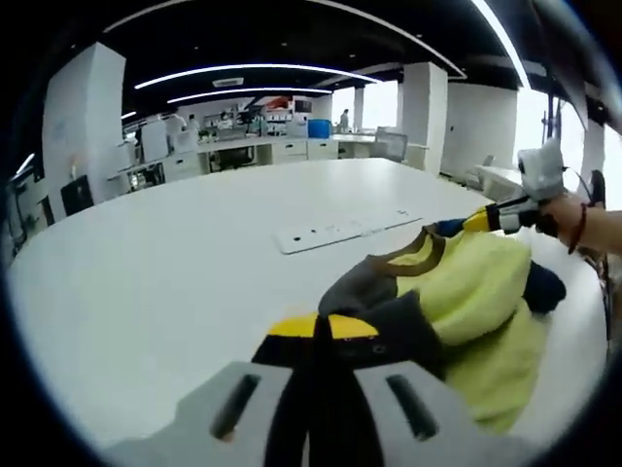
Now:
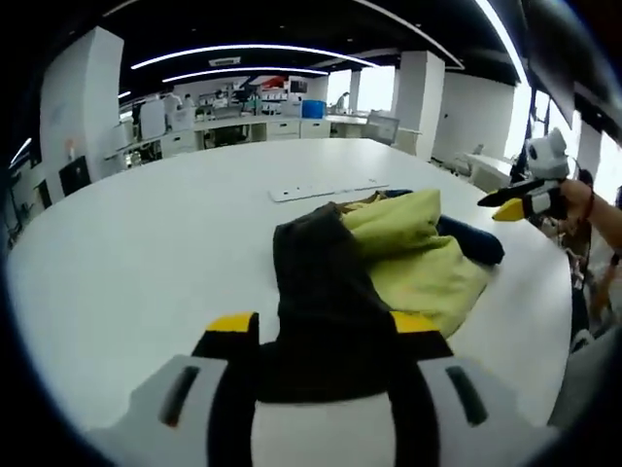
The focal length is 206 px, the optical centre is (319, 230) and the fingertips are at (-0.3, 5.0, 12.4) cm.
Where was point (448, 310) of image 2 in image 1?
[520, 398]
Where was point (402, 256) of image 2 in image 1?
[482, 342]
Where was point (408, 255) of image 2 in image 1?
[488, 338]
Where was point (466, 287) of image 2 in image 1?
[538, 361]
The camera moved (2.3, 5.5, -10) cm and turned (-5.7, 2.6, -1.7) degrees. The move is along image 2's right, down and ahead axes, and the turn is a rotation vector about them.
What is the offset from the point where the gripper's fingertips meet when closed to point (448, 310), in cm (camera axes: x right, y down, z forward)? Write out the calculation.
In image 1: (520, 398)
Lens distortion: too large to triangulate
Estimated depth ≈ 18.5 cm
Right of the camera ≈ 14.5 cm
Down from the camera ≈ 9.0 cm
Offset = (right, down, depth) - fingertips = (14.5, 9.0, 18.5) - (-0.3, 5.0, 12.4) = (14.8, 4.0, 6.1) cm
Between the fingers? no
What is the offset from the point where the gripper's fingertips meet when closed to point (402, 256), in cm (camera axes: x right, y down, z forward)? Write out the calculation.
In image 1: (482, 342)
Lens distortion: too large to triangulate
Estimated depth ≈ 24.0 cm
Right of the camera ≈ 10.4 cm
Down from the camera ≈ 3.2 cm
Offset = (right, down, depth) - fingertips = (10.4, 3.2, 24.0) - (-0.3, 5.0, 12.4) = (10.7, -1.8, 11.6) cm
Between the fingers? no
